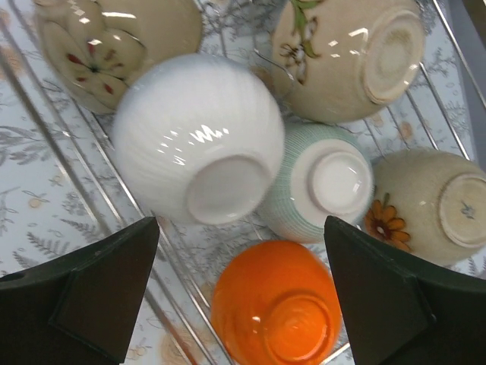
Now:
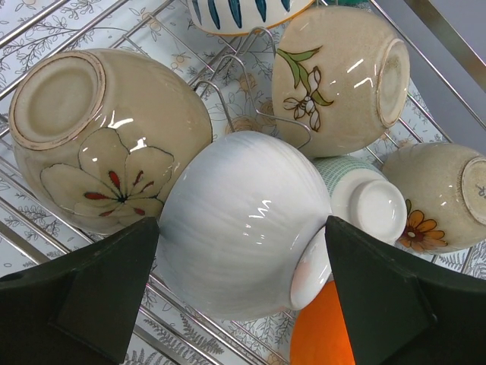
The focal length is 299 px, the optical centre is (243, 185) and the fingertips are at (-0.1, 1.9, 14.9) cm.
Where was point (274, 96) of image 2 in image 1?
[274, 41]
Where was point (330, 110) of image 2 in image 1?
[316, 64]
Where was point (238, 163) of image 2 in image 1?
[191, 71]
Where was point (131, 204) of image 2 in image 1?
[102, 79]
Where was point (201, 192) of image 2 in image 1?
[151, 86]
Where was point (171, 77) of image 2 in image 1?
out of view
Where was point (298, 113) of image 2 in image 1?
[289, 61]
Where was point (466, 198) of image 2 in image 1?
[443, 207]
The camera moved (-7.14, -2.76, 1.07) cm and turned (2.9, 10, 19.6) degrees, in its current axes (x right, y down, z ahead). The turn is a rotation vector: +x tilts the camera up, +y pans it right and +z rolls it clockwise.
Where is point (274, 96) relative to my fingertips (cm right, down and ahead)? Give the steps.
In image 1: (274, 41)
Lens distortion: small
Corrected for the turn = (274, 41) rotated by (-2.9, -10, -19.6) degrees = (176, 64)
Parallax in x = 176 - 274 = -98 px
Pixels from centre = 176 - 243 = -67 px
Depth = (focal length * move right - pixels from centre * move ahead) / parallax = (299 * (-7.14) - (-67) * 1.07) / (-98) = (-2134.86 - (-71.69)) / (-98) = -2063.17 / (-98) = 21.1 cm
Right of the camera = (x - centre x) * depth / focal length = (274 - 243) * 21.1 / 299 = 2.2 cm
Down from the camera = (y - centre y) * depth / focal length = (96 - 185) * 21.1 / 299 = -6.3 cm
From the fingertips = (right, down, depth) - fingertips = (2.2, -6.3, 21.1) - (-0.1, 1.9, 14.9) = (2.3, -8.2, 6.2) cm
Between the fingers? no
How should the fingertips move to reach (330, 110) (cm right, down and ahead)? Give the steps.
In image 1: (316, 64)
Lens distortion: small
Corrected for the turn = (316, 64) rotated by (-2.9, -10, -19.6) degrees = (222, 75)
Parallax in x = 222 - 330 = -108 px
Pixels from centre = 222 - 243 = -21 px
Depth = (focal length * move right - pixels from centre * move ahead) / parallax = (299 * (-7.14) - (-21) * 1.07) / (-108) = (-2134.86 - (-22.47)) / (-108) = -2112.39 / (-108) = 19.6 cm
Right of the camera = (x - centre x) * depth / focal length = (330 - 243) * 19.6 / 299 = 5.7 cm
Down from the camera = (y - centre y) * depth / focal length = (110 - 185) * 19.6 / 299 = -4.9 cm
From the fingertips = (right, down, depth) - fingertips = (5.7, -4.9, 19.6) - (-0.1, 1.9, 14.9) = (5.8, -6.8, 4.7) cm
Between the fingers? no
